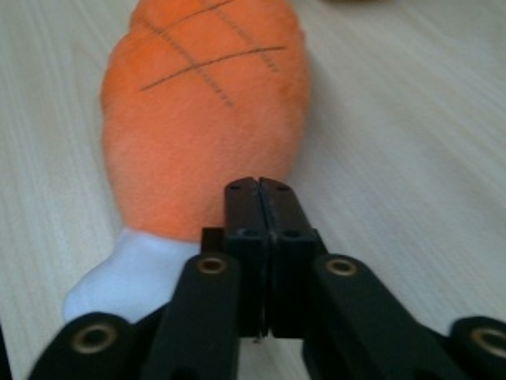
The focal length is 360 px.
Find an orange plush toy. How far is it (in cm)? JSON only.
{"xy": [205, 87], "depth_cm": 11.3}
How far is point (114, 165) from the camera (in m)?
0.12
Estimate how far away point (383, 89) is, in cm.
16.3
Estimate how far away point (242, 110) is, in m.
0.11
